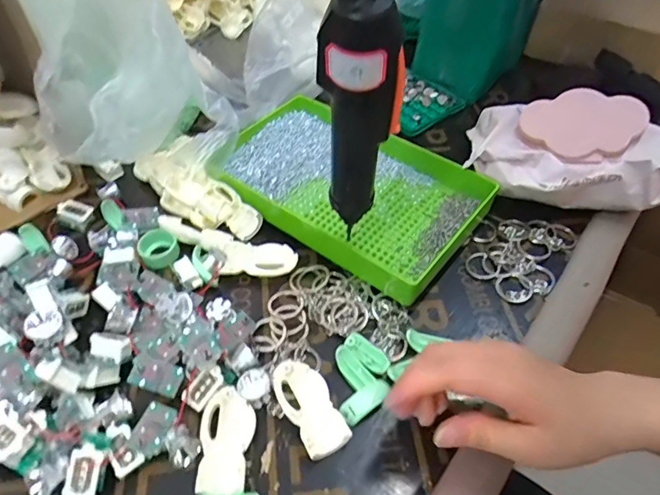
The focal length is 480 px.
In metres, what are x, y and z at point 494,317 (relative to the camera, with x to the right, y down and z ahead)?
(0.133, 0.056, 0.389)

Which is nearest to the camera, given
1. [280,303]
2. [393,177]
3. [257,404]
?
[257,404]

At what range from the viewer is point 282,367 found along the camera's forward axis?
34.7 centimetres

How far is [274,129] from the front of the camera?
0.51 m

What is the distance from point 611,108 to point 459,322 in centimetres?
24.9

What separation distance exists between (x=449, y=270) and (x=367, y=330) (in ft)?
0.32

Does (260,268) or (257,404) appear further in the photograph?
(260,268)

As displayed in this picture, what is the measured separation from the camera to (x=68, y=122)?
0.43m

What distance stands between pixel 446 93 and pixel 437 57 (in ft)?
0.15

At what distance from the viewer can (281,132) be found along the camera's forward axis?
1.675 ft

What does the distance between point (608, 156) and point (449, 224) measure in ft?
0.52

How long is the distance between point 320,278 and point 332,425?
0.13 meters

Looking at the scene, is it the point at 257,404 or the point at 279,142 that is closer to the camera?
the point at 257,404

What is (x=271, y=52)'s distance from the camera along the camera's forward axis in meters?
0.52

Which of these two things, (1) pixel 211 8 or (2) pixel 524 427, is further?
(1) pixel 211 8

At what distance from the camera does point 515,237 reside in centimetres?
44.1

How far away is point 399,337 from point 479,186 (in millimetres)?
168

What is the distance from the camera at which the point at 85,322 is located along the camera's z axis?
39.2cm

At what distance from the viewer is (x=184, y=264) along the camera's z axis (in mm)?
408

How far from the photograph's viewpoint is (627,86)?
1.802 ft

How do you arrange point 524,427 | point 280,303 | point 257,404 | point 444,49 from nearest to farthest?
point 524,427 → point 257,404 → point 280,303 → point 444,49

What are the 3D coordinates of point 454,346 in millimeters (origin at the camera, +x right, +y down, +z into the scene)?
(71, 57, 276)

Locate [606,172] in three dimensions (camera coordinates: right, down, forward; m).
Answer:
(0.242, -0.066, 0.422)
